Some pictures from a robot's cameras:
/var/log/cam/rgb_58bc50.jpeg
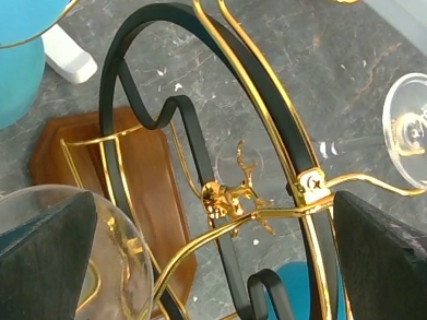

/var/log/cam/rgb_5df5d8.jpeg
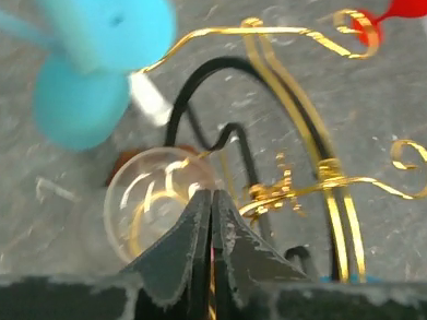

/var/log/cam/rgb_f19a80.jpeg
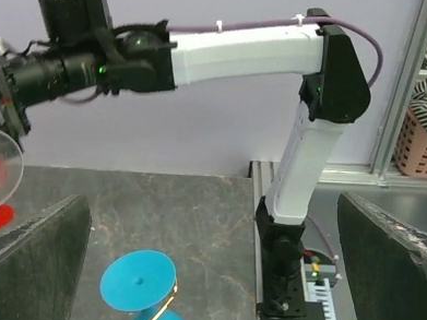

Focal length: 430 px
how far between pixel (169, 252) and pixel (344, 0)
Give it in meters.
0.577 m
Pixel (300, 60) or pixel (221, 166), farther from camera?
pixel (221, 166)
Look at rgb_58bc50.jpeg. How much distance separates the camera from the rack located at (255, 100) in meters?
0.185 m
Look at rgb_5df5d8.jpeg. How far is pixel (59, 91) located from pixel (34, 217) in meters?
0.180 m
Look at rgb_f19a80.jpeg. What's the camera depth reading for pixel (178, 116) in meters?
0.964 m
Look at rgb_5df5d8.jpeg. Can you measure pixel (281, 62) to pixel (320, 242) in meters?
0.274 m
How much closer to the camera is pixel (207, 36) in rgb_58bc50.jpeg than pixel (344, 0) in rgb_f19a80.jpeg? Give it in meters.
0.578 m
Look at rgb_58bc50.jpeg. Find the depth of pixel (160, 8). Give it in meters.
0.235 m
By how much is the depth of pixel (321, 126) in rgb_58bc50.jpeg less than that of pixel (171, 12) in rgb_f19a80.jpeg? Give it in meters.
0.241 m
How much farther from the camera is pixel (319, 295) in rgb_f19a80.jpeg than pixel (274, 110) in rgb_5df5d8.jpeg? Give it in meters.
0.115 m
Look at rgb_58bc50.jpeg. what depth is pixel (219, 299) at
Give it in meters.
0.477 m
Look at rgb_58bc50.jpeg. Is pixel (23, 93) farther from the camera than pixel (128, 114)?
no
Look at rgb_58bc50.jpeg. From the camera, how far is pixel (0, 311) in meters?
0.087 m
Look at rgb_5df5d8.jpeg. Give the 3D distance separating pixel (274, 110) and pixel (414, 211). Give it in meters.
0.299 m
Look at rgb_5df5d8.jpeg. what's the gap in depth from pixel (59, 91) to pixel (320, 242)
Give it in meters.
0.274 m
